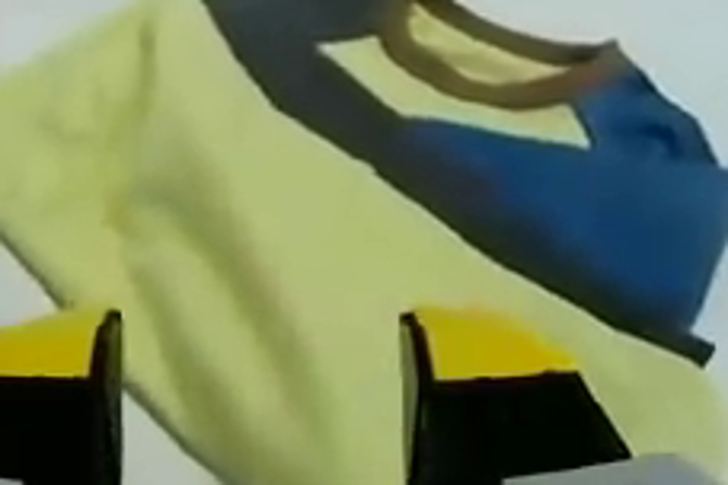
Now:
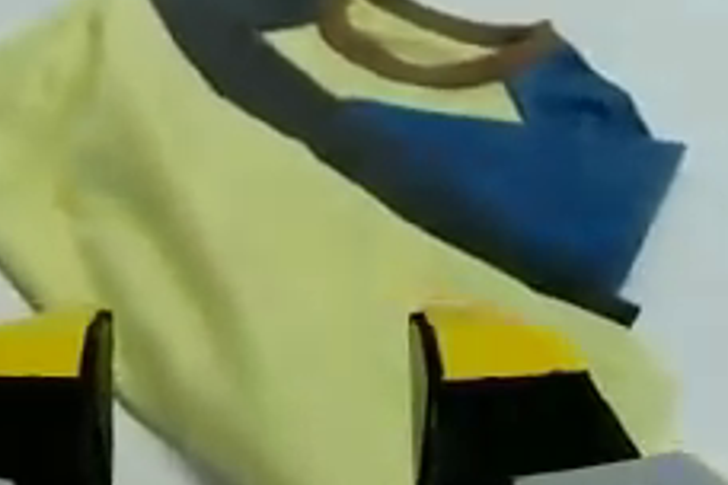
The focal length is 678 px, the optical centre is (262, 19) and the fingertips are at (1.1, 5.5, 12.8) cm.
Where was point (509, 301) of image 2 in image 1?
[538, 316]
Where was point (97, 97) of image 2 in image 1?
[150, 110]
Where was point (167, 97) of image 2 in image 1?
[224, 111]
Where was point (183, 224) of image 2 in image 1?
[243, 251]
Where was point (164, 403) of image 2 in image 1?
[226, 445]
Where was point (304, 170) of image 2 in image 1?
[369, 192]
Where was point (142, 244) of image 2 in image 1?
[198, 268]
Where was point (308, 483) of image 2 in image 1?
out of view
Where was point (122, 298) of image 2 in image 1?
[177, 327]
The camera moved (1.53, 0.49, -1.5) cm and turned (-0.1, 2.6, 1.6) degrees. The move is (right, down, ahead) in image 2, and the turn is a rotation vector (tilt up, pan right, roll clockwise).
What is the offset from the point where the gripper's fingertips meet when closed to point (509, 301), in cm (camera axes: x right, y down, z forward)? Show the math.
Match in image 1: (538, 316)
Lens distortion: too large to triangulate
Depth by eye ~ 21.1 cm
Right of the camera ~ 8.6 cm
Down from the camera ~ 9.9 cm
From the fingertips = (right, down, depth) - fingertips = (8.6, 9.9, 21.1) - (1.1, 5.5, 12.8) = (7.5, 4.4, 8.3) cm
Between the fingers? no
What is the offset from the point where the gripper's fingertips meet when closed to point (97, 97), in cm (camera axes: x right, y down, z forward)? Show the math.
Match in image 1: (150, 110)
Lens distortion: too large to triangulate
Depth by eye ~ 30.1 cm
Right of the camera ~ -7.5 cm
Down from the camera ~ 3.5 cm
From the fingertips = (right, down, depth) - fingertips = (-7.5, 3.5, 30.1) - (1.1, 5.5, 12.8) = (-8.6, -2.0, 17.3) cm
Between the fingers? no
